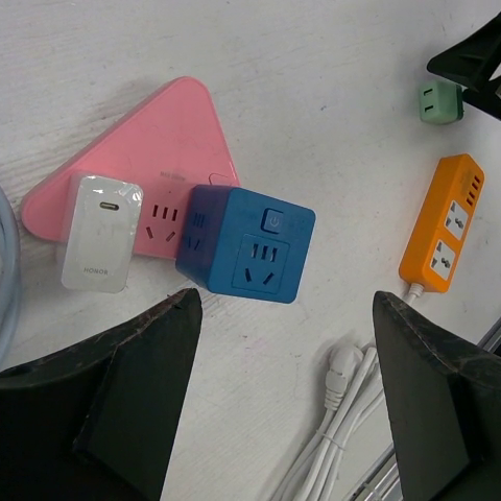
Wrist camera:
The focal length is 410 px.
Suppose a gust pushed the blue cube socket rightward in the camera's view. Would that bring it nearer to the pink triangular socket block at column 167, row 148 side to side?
No

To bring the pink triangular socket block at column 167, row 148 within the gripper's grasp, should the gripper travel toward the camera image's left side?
Yes

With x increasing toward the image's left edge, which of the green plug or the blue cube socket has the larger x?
The blue cube socket

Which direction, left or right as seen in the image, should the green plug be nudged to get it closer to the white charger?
Left

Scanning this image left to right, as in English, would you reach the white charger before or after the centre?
Before

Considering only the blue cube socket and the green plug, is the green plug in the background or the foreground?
The background

